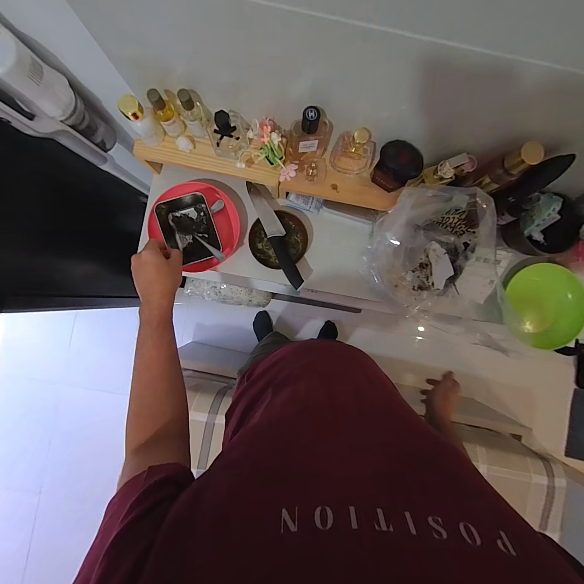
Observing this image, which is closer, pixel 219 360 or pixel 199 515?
pixel 199 515

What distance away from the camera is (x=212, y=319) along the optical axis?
1472 millimetres

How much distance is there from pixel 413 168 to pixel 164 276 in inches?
19.25

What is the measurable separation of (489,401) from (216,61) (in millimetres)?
1950

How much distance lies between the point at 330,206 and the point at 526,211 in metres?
0.39

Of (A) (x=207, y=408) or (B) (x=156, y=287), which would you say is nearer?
(B) (x=156, y=287)

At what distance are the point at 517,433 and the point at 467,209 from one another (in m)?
1.23

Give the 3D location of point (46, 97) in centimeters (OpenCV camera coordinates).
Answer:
(-46.1, -36.5, 49.4)

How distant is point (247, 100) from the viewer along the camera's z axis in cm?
47.9

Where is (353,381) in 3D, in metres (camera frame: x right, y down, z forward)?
(0.085, 0.124, 0.367)

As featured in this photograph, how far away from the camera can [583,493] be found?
1.09 meters

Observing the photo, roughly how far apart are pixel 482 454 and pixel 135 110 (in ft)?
4.48

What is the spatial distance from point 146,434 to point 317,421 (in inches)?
9.75

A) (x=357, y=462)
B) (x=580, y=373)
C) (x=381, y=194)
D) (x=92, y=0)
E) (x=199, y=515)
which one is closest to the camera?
(x=199, y=515)

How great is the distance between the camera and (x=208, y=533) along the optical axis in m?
0.21

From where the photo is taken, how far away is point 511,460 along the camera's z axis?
0.97m

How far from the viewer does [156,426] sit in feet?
1.25

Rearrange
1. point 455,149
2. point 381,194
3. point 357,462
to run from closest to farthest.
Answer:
1. point 357,462
2. point 455,149
3. point 381,194

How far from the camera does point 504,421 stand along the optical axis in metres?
1.19

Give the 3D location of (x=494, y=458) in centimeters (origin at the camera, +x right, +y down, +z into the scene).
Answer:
(77.2, 63.4, 100.3)

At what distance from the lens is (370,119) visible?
0.46 metres

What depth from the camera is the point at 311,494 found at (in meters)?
0.25
